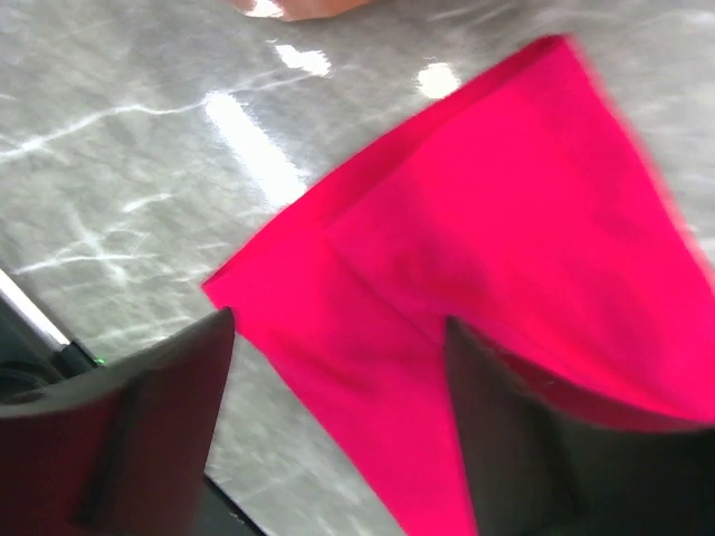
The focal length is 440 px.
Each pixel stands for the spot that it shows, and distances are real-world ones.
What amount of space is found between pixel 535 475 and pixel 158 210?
0.21 m

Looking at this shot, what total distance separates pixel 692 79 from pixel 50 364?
0.35m

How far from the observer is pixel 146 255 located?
0.749ft

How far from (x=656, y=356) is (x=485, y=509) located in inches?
6.56

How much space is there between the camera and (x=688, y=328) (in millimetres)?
210

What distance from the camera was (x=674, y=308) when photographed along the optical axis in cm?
20.9

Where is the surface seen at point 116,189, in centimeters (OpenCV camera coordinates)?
(-12.1, -4.1, 21.9)

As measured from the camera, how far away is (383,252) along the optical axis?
0.698 feet

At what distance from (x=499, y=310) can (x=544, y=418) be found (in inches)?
6.02

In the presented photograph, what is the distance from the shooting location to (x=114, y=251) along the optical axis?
22.9cm

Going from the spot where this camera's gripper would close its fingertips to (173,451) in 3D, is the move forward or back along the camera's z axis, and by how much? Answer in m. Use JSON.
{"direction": "back", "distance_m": 0.048}

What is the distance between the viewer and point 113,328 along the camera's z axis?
243 mm

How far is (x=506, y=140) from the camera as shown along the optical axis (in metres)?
0.19

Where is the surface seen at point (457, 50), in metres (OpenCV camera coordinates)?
(0.044, -0.095, 0.187)

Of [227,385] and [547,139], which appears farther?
[227,385]

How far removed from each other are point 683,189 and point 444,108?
0.375 feet

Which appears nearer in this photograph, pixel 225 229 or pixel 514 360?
pixel 514 360

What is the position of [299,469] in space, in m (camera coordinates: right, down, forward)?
(-0.033, 0.119, 0.260)

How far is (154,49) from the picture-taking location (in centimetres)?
19.8

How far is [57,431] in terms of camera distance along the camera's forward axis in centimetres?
6.3

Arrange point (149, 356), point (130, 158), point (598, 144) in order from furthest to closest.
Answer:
point (130, 158) → point (598, 144) → point (149, 356)

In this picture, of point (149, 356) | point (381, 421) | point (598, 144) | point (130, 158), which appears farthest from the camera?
point (381, 421)

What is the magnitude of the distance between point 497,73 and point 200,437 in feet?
0.59

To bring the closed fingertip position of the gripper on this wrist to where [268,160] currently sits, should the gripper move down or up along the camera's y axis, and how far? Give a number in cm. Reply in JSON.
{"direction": "up", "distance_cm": 7.0}

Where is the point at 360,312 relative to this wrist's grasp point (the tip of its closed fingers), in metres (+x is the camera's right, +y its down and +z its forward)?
(0.008, 0.003, 0.073)

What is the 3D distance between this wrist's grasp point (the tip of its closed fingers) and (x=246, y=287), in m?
0.09
